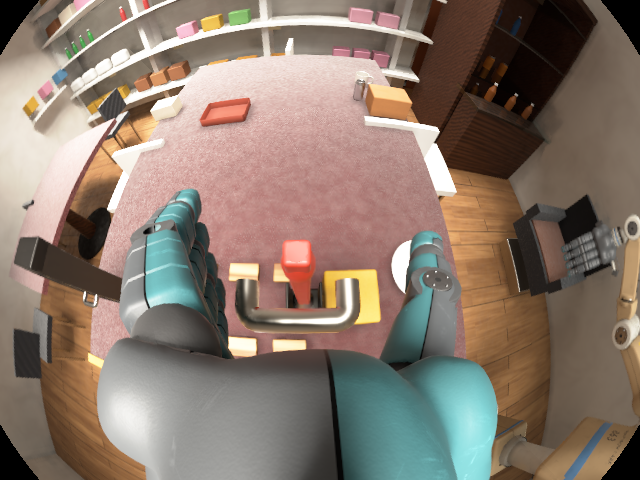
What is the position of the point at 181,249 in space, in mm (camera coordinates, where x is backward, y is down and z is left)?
(-71, 4, 51)

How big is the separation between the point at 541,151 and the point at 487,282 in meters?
1.652

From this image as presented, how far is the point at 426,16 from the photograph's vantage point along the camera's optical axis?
55.84 inches

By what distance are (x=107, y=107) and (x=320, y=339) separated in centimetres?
305.4

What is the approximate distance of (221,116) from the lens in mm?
1025

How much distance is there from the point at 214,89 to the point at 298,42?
157.8 cm

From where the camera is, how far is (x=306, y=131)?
98.3cm

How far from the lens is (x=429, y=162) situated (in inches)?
51.61

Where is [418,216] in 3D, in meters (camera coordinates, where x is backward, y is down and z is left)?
(-0.826, -0.094, -0.393)

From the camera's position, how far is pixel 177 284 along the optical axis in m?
0.052

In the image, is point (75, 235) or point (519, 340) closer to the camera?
point (519, 340)

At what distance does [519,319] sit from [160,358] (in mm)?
2399

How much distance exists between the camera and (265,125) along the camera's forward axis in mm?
995

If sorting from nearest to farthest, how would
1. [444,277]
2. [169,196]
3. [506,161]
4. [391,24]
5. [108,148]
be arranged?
[444,277]
[169,196]
[391,24]
[506,161]
[108,148]

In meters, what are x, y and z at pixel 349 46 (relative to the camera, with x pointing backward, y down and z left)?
(-1.960, -2.341, -0.357)

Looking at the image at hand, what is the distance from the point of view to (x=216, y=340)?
50 millimetres

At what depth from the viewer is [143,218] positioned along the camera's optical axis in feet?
2.515

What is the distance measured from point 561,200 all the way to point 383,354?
270.2 cm

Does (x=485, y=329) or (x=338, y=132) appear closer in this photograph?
(x=338, y=132)

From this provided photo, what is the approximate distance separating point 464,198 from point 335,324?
2208 millimetres

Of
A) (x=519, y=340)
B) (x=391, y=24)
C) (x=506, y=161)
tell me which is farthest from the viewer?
(x=506, y=161)

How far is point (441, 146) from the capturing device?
1.891 meters

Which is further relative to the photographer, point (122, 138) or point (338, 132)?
point (122, 138)
